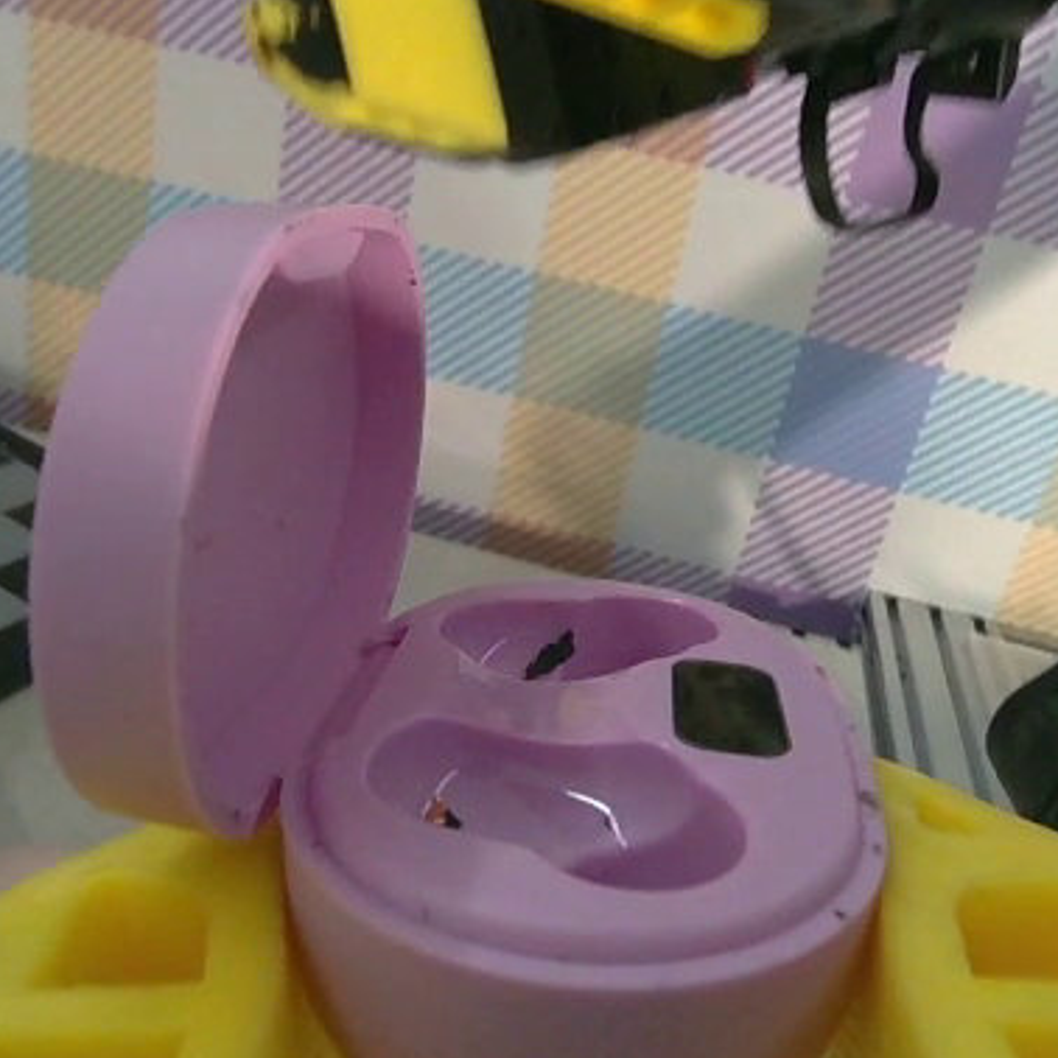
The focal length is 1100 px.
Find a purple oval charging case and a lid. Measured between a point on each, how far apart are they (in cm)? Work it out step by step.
Purple oval charging case: at (577, 810), depth ≈ 6.9 cm
Lid: at (230, 477), depth ≈ 7.4 cm
Gap across the image ≈ 3.1 cm
Depth gap = 7.4 - 6.9 = 0.5 cm
Total distance = √(gap across the image² + depth gap²) = √(3.1² + 0.5²) = 3.1 cm
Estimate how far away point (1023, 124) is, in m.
0.63
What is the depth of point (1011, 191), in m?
0.65
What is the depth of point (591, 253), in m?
0.70
